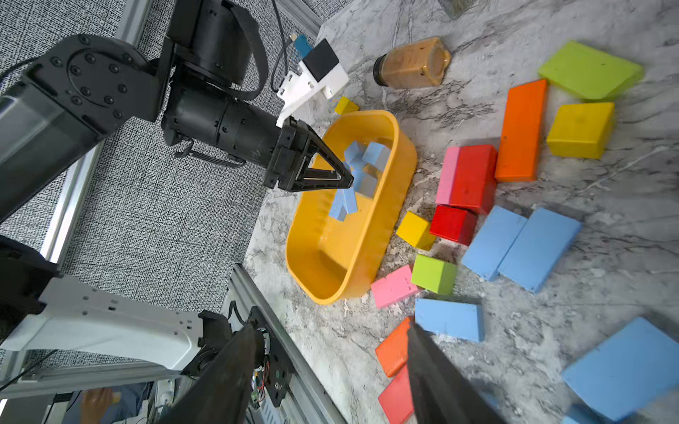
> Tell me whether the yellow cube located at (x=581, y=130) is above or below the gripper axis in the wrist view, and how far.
Up: 5.5 cm.
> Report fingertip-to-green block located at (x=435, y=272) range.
17.7 cm.
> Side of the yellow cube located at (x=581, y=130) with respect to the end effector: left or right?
Right.
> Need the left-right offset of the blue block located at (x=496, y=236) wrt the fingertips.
Right: 15.2 cm.
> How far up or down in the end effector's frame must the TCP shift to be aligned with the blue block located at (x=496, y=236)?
Down: 3.4 cm.
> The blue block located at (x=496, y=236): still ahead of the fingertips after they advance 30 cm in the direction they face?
No.
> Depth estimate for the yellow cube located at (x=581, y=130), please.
18.1 cm.
